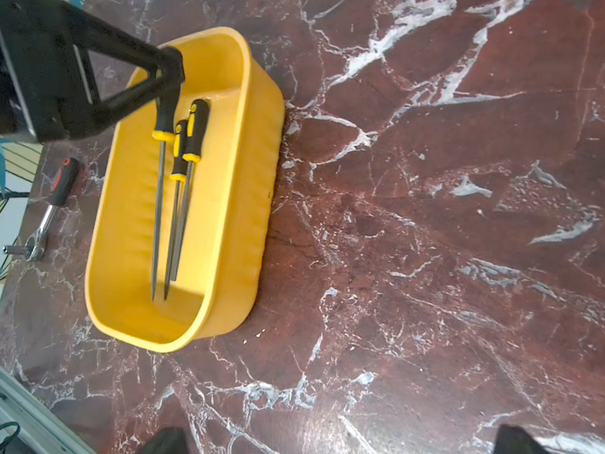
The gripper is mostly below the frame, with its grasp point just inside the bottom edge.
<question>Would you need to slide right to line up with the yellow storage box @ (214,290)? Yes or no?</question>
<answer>No</answer>
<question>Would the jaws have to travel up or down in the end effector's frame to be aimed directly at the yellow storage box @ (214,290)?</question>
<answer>Down</answer>
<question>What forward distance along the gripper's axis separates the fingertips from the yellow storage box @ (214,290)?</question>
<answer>~14.8 cm</answer>
